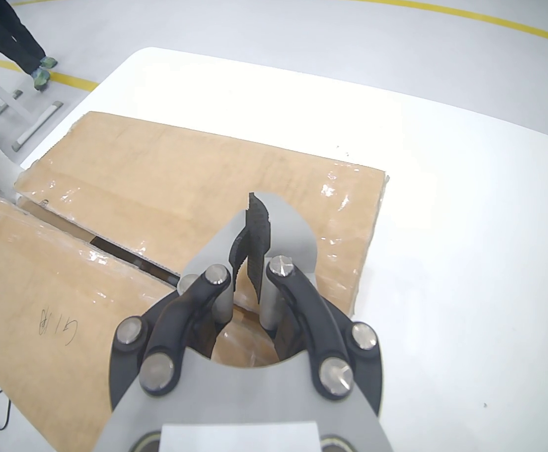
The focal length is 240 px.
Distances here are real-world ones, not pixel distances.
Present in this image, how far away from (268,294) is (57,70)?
2825 mm

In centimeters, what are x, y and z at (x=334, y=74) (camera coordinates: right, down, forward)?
(34.3, -86.9, 132.2)

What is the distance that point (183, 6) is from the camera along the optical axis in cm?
185.8

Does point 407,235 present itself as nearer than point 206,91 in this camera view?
Yes

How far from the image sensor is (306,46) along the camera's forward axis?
4.743 ft

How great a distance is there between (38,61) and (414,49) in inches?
105.69

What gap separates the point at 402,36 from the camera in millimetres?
1399

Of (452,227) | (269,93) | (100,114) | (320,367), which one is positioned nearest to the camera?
(320,367)

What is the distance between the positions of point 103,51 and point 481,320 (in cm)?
273.7

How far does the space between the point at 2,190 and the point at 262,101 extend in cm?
39.4

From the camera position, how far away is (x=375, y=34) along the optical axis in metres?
1.429

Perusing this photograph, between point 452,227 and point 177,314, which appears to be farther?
point 452,227

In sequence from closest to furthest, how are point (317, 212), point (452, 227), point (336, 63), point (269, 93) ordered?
point (317, 212) < point (452, 227) < point (269, 93) < point (336, 63)

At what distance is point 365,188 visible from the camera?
162mm

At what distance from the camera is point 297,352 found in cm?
7.7

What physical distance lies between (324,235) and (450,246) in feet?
0.790

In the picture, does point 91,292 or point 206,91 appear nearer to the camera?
point 91,292

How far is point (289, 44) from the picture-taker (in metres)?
1.470

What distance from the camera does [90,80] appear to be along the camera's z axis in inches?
61.81

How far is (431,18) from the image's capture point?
4.743 ft

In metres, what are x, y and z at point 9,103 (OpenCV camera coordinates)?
(-1.694, -0.786, 1.206)

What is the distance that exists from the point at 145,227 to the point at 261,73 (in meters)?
0.434

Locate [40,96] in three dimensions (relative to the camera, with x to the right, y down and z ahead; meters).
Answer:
(-1.888, -1.043, 1.579)
